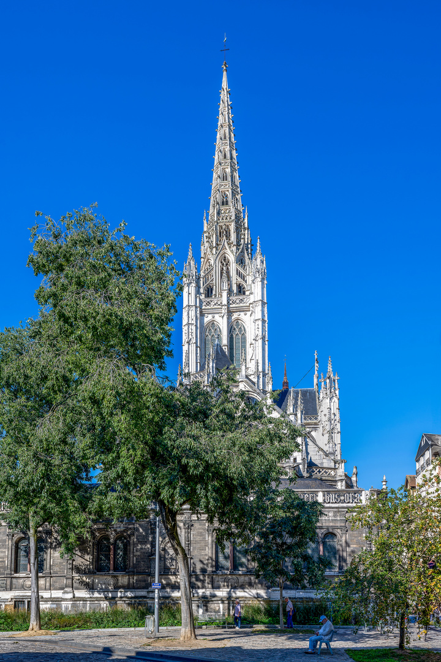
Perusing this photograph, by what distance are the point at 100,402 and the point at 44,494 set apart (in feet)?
23.2

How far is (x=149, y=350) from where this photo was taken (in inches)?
882

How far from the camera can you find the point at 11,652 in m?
19.6

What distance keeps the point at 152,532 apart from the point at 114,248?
1955 cm

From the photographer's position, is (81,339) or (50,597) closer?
(81,339)

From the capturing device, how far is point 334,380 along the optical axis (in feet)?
234

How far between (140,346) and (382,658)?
11925 mm

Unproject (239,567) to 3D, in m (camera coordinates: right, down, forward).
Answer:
(1.01, 12.82, 36.19)

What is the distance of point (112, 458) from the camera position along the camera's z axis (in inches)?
841

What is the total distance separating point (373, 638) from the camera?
25.9 metres

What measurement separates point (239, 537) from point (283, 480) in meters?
19.1

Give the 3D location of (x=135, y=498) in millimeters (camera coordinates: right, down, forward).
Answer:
(-2747, 5424, 21641)

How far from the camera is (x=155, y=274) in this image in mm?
22891

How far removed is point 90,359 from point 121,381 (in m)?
2.05

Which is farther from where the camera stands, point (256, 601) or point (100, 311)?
point (256, 601)

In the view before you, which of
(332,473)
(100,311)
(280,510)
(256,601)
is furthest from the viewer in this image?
(332,473)

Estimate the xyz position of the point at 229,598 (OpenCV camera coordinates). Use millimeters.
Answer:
(465, 14001, 35000)

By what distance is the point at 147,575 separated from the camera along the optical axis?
3622 cm

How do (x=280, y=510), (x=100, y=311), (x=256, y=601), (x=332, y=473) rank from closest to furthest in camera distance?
(x=100, y=311) < (x=280, y=510) < (x=256, y=601) < (x=332, y=473)

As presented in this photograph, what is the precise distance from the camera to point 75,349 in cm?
2184

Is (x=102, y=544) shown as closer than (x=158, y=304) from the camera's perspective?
No

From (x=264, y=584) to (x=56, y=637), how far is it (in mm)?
13129

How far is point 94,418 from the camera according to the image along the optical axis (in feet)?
69.5
